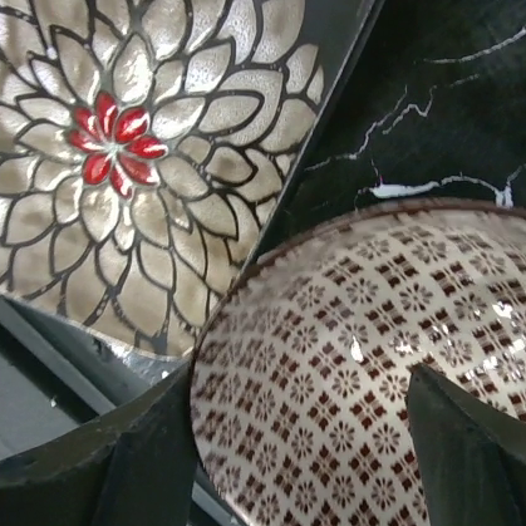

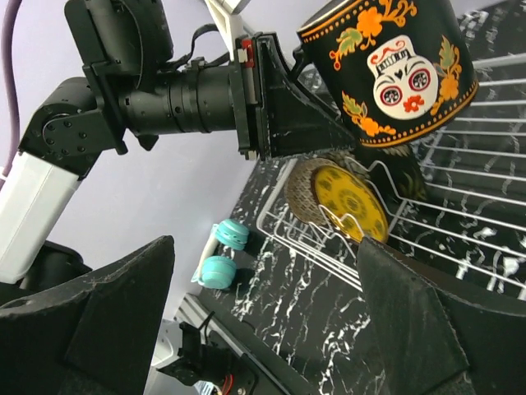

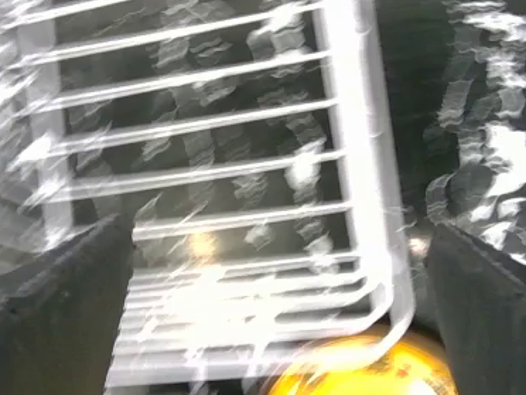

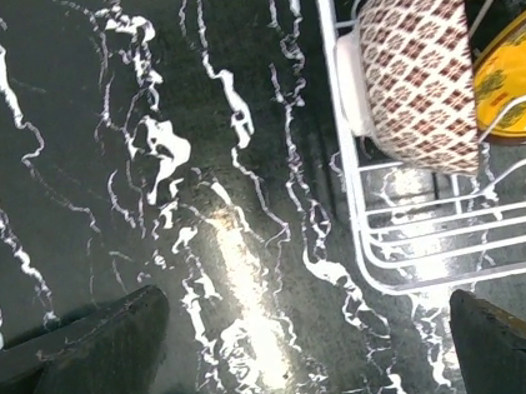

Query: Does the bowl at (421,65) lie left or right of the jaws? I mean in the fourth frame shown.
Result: right
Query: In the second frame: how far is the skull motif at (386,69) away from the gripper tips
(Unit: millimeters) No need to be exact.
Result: 156
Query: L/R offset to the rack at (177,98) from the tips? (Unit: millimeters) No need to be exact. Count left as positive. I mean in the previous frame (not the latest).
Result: 67
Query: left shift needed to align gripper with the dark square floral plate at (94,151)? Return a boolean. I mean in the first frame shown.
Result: True
